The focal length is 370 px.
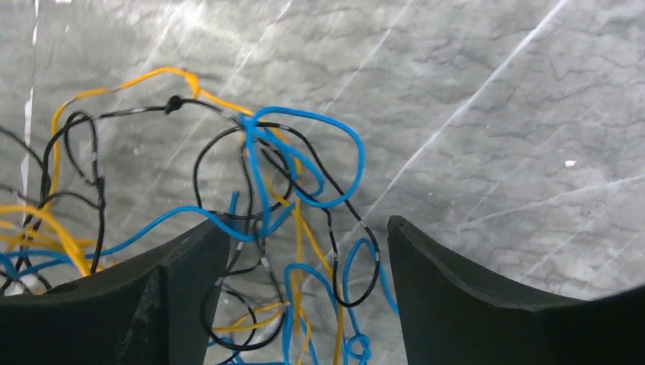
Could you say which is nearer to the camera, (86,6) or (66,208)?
(86,6)

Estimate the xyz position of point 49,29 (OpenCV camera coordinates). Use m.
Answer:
(-0.101, -0.056, 0.132)

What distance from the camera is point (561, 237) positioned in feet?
0.508

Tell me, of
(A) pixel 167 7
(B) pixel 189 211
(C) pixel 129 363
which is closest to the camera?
(C) pixel 129 363

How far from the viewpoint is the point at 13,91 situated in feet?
0.454

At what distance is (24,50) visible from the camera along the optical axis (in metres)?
0.134

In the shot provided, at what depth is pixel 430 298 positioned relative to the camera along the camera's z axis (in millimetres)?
90

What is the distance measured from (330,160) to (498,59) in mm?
73

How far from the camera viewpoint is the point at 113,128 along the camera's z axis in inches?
5.60

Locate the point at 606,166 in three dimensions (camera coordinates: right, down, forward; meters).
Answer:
(0.114, -0.007, 0.145)

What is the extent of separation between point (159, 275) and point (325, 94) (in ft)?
0.282

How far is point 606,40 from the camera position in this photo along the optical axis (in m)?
0.131

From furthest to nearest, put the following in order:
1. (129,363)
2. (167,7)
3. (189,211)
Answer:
(189,211) → (167,7) → (129,363)

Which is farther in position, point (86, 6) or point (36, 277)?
point (36, 277)

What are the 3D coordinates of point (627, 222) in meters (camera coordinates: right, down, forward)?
(0.129, 0.017, 0.153)

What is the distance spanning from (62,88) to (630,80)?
21.6 cm

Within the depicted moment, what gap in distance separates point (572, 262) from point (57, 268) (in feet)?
0.746

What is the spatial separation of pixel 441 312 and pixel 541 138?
9.7cm

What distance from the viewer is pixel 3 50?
0.134m

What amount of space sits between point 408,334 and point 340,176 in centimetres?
6.3

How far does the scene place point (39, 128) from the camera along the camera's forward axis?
0.143 metres

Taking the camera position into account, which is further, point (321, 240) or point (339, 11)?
point (321, 240)

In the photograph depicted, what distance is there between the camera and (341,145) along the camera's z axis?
0.144m
